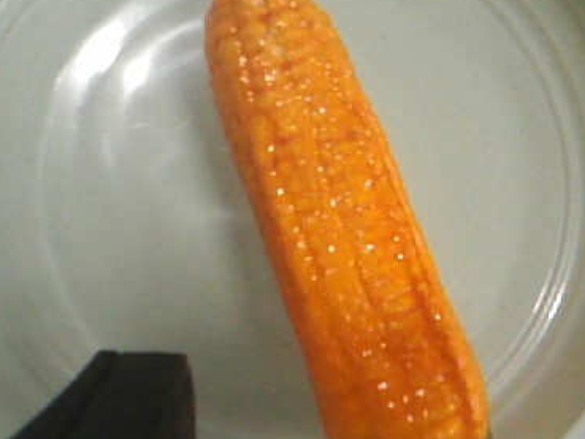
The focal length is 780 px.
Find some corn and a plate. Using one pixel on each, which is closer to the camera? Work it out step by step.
Corn: pixel (397, 379), depth ≈ 17.3 cm
Plate: pixel (73, 216), depth ≈ 20.7 cm
Comparison: 17.3 < 20.7
Closer to the camera: corn
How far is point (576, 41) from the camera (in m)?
0.231
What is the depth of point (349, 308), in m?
0.176
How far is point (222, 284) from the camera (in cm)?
21.1
